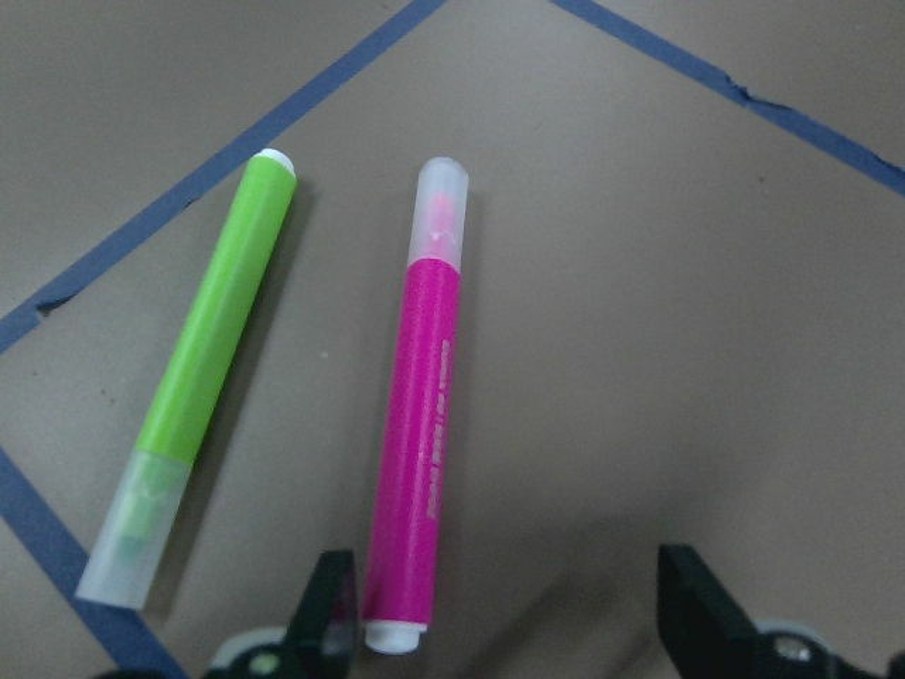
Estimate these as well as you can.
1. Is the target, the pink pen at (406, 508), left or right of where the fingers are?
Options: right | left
left
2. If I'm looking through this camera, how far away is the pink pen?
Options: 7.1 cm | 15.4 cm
15.4 cm
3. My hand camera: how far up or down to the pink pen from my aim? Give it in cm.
1.9 cm up.
